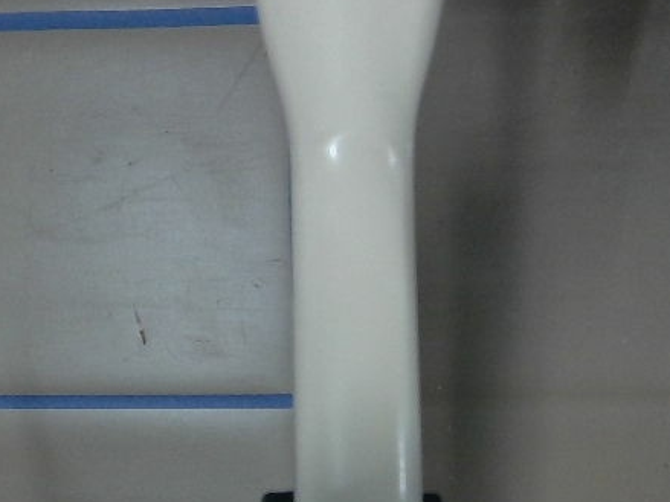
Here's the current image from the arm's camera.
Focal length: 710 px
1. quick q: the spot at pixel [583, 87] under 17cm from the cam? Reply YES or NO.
NO.
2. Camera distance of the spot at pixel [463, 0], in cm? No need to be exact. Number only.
41
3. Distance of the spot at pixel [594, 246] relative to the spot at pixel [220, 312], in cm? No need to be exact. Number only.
23
